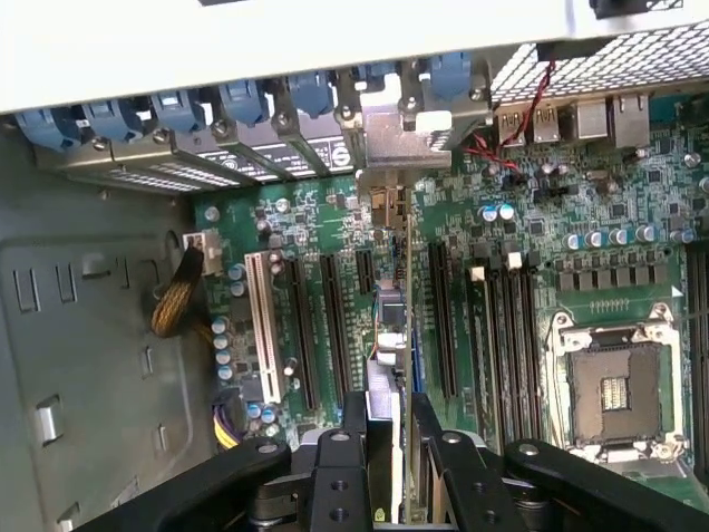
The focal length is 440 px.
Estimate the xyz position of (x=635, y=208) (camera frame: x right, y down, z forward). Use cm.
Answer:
(15.7, -3.2, 24.3)

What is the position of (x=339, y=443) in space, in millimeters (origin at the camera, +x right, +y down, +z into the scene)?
(-4, 42, 104)

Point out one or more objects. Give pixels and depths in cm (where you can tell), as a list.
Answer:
- gpu (394, 311)
- motherboard (621, 199): 24.3 cm

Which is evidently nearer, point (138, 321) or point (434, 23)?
point (434, 23)

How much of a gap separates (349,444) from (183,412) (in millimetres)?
158

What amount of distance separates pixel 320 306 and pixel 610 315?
0.543ft

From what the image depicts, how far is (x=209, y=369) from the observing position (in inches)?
10.11

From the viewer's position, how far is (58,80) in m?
0.099

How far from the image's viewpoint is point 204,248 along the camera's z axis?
0.229m

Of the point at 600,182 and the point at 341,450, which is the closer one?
the point at 341,450

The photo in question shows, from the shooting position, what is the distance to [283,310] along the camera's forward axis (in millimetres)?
255

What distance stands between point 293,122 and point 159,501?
0.358 ft

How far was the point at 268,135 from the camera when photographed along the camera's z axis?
0.152m

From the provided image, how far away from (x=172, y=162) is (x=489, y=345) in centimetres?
19.0

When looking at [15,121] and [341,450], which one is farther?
[15,121]

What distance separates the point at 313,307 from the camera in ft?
0.837

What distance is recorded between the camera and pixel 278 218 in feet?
0.826

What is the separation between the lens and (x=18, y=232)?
5.34 inches
